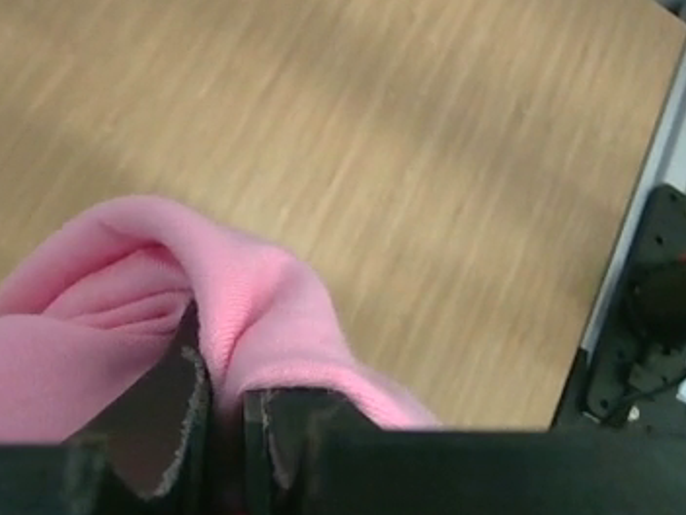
1. Compute the distance from the fingertips to the pink cloth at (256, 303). Use mm. Format: JSON
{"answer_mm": 23}
